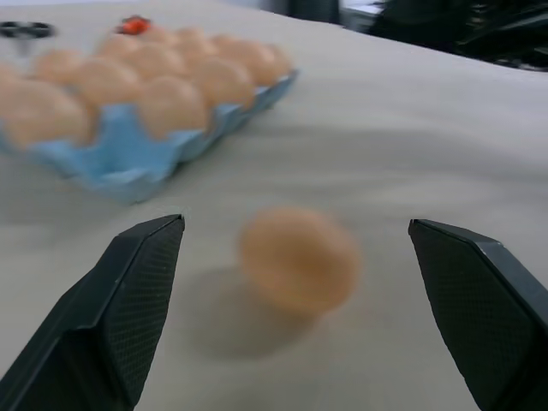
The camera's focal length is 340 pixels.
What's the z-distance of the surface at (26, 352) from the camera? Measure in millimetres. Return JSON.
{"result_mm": 54}
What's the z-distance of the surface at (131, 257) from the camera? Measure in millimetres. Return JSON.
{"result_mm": 69}
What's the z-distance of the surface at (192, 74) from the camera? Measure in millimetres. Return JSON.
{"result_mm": 235}
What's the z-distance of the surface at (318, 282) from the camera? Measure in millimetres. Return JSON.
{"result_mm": 123}
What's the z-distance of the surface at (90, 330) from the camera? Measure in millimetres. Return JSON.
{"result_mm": 56}
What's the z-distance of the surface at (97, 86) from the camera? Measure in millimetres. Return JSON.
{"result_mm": 197}
